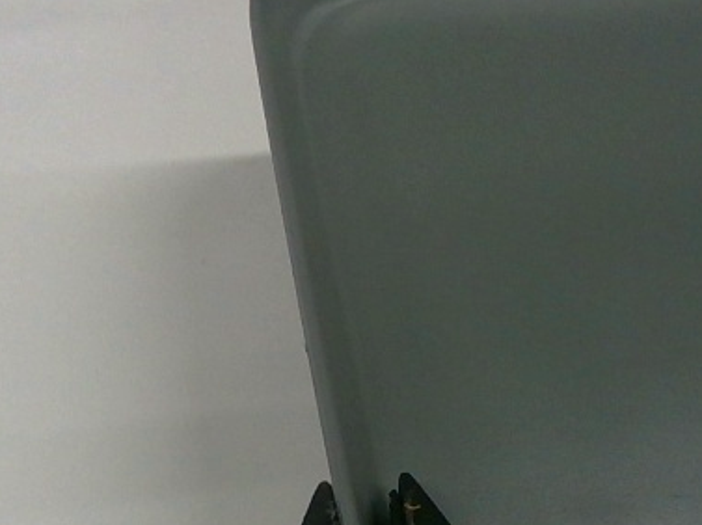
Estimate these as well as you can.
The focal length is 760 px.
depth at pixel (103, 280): 190 mm
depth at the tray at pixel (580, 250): 131 mm
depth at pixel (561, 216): 136 mm
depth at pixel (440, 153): 144 mm
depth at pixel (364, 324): 120 mm
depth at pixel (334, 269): 126 mm
